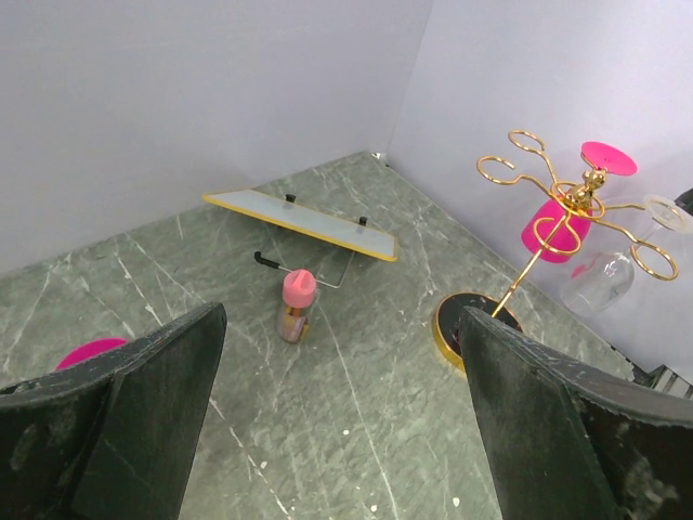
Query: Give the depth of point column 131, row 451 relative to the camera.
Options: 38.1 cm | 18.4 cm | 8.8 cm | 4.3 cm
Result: 8.8 cm
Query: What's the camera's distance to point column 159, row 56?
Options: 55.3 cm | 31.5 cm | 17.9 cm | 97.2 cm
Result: 55.3 cm
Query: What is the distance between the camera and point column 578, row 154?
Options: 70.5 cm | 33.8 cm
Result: 70.5 cm
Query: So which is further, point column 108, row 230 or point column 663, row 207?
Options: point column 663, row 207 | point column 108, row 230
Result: point column 108, row 230
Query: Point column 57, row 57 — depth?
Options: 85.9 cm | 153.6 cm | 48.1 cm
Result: 48.1 cm
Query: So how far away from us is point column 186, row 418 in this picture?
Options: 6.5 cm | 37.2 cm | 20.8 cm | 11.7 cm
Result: 11.7 cm
